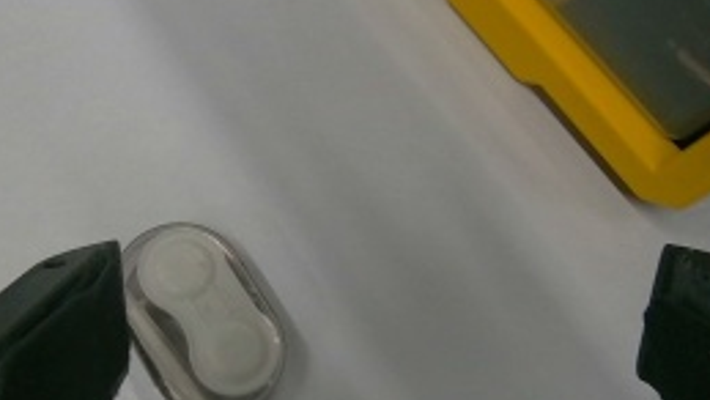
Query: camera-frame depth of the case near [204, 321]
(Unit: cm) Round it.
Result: 18
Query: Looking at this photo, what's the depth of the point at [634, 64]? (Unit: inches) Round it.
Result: 9
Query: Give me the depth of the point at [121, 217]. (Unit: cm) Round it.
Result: 20
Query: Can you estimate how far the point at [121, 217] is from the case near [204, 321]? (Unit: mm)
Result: 53
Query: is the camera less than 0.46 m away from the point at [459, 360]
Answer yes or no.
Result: Yes
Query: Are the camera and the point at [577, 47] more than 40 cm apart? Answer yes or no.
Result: No
